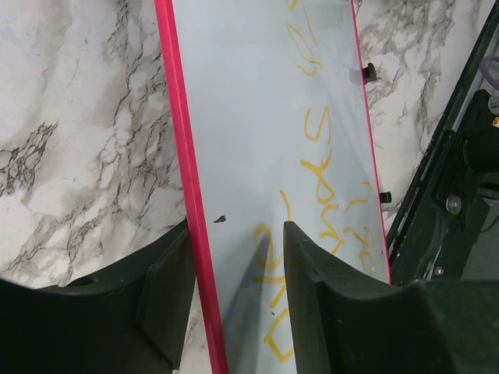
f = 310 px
| lateral correction for the whiteboard at [266, 87] | Right 15 mm |
| TCP to the whiteboard at [266, 87] along tool axis | 73 mm |
